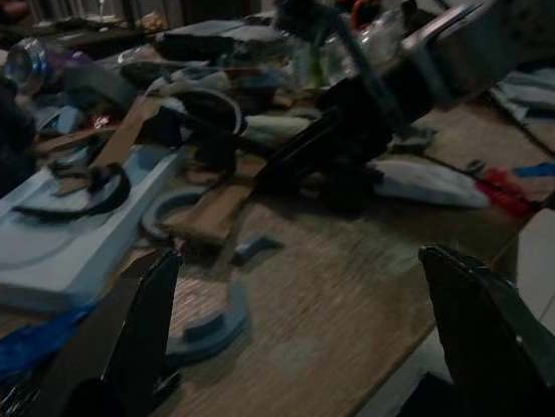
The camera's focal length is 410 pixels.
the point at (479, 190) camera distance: 321 mm
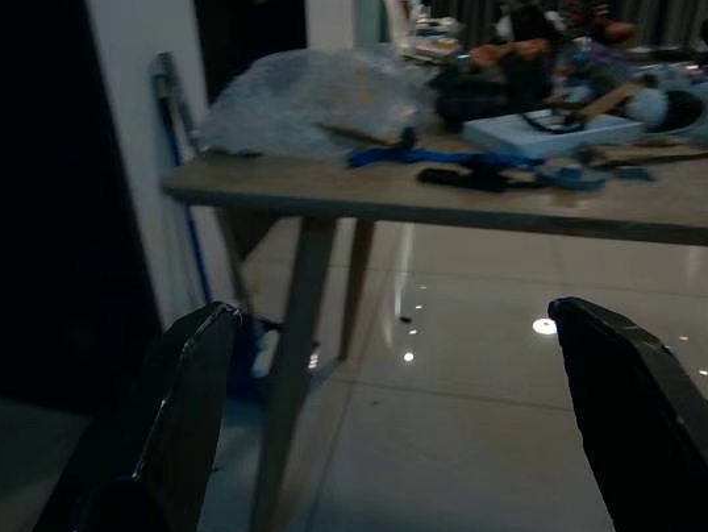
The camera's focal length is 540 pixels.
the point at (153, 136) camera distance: 1016 mm
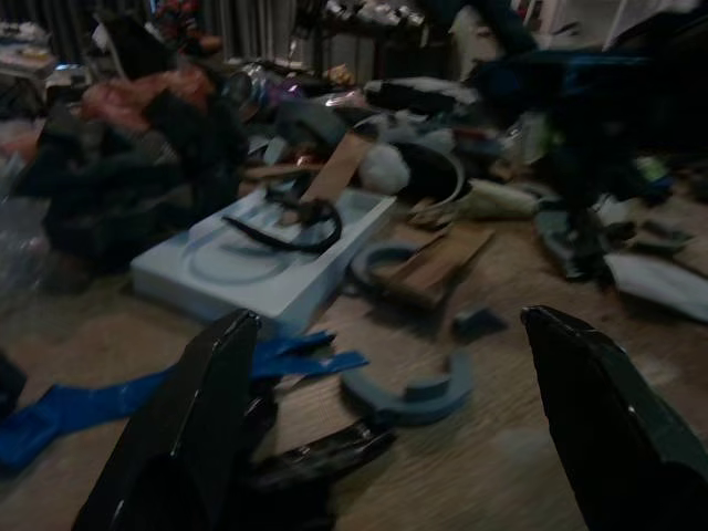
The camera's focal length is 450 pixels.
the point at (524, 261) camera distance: 317 mm
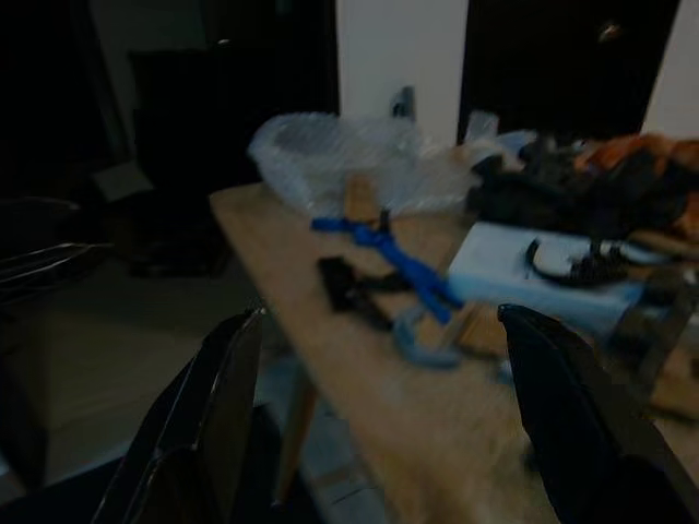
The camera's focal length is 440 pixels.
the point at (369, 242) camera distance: 471 mm
